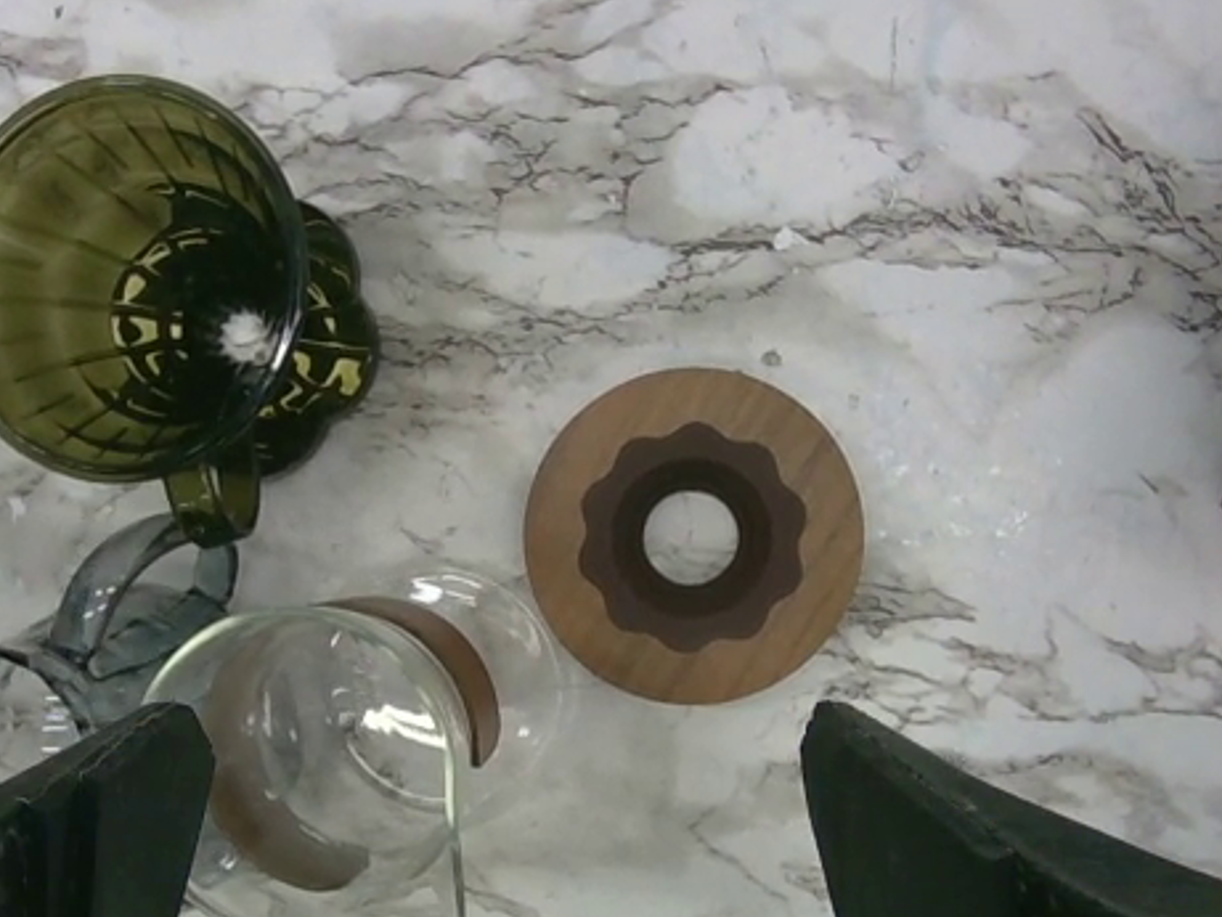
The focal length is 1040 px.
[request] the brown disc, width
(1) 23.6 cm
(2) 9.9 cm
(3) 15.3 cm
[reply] 2
